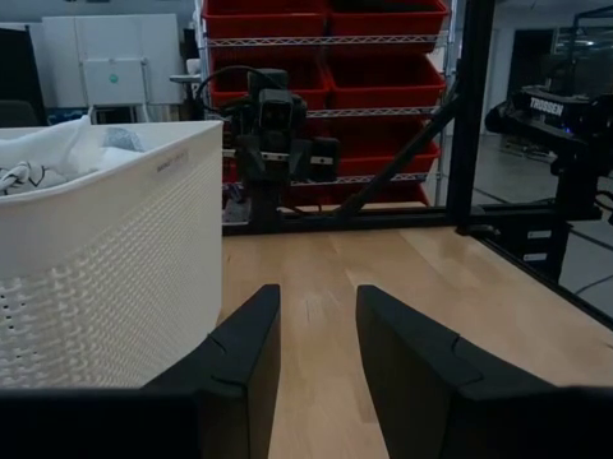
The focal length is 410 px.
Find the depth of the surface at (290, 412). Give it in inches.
Estimated at 13.1 in.
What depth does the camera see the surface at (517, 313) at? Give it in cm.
About 48.5 cm.
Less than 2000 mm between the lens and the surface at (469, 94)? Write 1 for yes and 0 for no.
1
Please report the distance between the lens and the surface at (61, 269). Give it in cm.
It's roughly 13.4 cm from the lens.
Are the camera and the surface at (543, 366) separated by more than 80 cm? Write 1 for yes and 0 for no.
0
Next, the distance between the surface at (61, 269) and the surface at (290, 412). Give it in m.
I get 0.249 m.
